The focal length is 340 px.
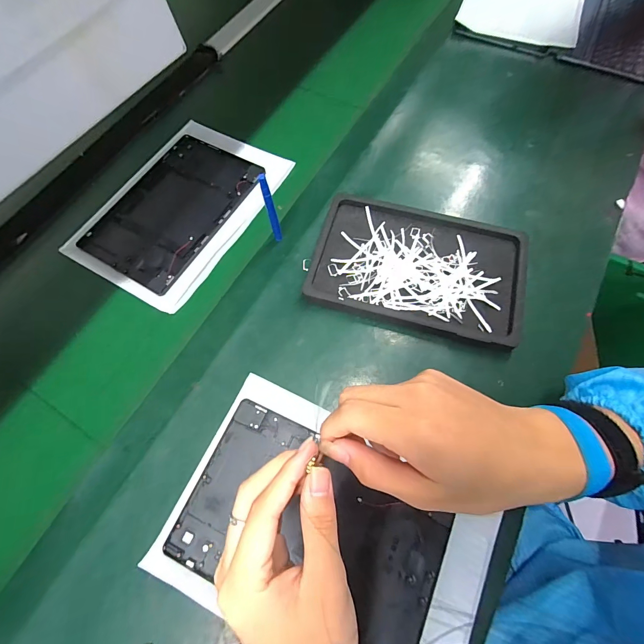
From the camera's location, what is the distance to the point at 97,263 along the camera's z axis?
44.6 centimetres

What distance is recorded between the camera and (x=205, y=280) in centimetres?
42.8

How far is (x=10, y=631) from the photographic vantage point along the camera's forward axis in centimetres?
29.4

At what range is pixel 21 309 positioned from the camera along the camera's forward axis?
0.429m

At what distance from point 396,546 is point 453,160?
1.613 ft

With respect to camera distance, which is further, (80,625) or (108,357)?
(108,357)

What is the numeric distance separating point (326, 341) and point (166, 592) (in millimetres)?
278

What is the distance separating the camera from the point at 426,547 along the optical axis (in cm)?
30.8

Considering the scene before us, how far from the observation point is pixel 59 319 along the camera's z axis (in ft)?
1.383

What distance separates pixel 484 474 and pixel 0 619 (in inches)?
16.89

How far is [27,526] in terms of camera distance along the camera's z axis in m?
0.326

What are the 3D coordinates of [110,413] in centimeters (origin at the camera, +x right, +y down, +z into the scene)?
(-23.2, 10.0, 36.9)

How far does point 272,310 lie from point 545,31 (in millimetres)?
672

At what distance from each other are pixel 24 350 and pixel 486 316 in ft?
1.833

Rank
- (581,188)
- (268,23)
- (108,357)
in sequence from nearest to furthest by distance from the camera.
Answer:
(108,357) < (581,188) < (268,23)

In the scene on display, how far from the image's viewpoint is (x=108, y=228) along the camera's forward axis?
18.55 inches

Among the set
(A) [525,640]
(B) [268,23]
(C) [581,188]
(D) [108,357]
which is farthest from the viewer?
(B) [268,23]

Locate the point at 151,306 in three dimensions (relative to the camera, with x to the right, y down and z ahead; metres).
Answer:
(-0.211, -0.020, 0.418)

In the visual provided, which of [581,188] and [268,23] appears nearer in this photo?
[581,188]

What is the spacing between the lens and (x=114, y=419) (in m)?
0.363

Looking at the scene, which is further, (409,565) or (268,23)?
(268,23)

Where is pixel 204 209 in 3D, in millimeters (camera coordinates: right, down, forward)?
(-165, -158, 476)

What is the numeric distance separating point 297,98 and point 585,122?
0.433m
